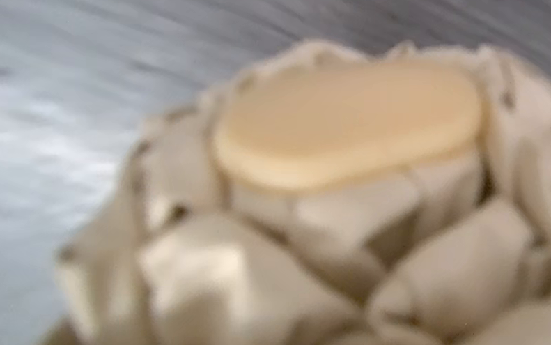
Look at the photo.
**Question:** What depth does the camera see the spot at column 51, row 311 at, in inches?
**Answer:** Around 4.1 inches.

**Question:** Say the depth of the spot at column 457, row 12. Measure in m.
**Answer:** I'd say 0.071 meters.

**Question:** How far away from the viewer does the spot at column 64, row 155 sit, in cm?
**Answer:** It's roughly 8.8 centimeters from the lens.

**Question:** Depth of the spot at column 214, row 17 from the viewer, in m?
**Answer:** Depth: 0.076 meters.

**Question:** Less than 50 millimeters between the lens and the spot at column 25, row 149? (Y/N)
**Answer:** N

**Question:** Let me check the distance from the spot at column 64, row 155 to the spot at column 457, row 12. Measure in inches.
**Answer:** 2.6 inches or so.

